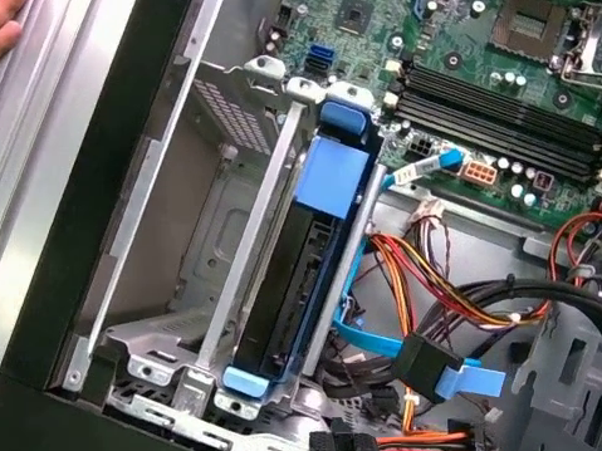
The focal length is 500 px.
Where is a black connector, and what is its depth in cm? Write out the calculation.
Location: (420, 363)
Endpoints: (413, 389), (437, 344)
Span in pixels = sqrt((437 - 413)^2 + (389 - 344)^2) = 51 px
Real span ≈ 1.4 cm
Depth = focal length * real span / span in pixels = 500 * 1.4 / 51 = 13.7 cm
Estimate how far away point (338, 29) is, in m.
0.333
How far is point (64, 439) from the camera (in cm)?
17.5
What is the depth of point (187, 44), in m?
0.182
